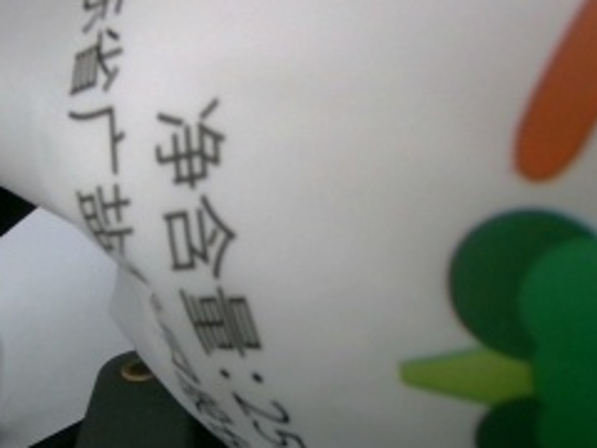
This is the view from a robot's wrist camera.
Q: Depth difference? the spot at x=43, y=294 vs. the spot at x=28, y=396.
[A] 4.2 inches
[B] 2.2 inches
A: B
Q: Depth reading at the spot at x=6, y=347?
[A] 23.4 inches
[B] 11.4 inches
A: B
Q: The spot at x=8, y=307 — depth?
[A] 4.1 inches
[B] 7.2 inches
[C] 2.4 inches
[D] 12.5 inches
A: D
